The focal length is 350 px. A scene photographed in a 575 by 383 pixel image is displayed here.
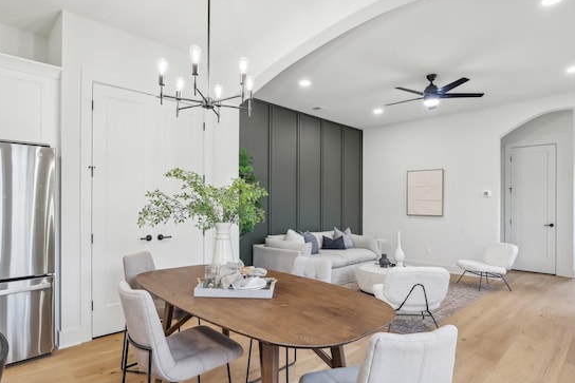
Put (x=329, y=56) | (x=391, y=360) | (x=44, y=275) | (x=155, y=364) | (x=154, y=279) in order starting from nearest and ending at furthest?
(x=391, y=360), (x=155, y=364), (x=154, y=279), (x=44, y=275), (x=329, y=56)

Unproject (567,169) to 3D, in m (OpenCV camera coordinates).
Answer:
(4.65, -0.36, 5.89)

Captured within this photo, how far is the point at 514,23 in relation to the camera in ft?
10.8

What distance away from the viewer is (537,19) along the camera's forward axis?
10.6 ft

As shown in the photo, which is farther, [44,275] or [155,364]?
[44,275]

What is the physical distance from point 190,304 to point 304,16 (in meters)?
2.60

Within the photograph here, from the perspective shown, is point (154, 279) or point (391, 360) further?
point (154, 279)

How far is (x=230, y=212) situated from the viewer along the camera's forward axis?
2.21 m

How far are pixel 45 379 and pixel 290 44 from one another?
3305 millimetres

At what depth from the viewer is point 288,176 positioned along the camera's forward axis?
5953 millimetres

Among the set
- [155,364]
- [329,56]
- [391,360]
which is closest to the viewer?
[391,360]

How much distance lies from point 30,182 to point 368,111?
5113 mm

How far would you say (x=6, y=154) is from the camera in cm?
262

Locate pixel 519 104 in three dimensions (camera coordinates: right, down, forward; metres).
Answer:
(3.69, -1.37, 5.65)

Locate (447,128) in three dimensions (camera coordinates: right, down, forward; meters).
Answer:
(2.93, -1.16, 6.47)

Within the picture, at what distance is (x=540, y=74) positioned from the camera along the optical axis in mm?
4497

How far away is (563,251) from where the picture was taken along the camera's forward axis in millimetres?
5882

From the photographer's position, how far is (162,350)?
5.17ft

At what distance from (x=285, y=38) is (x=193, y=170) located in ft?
5.49

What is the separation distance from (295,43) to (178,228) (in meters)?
2.19

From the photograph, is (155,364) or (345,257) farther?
(345,257)

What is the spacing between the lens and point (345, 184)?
283 inches

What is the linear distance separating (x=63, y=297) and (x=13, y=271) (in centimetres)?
49
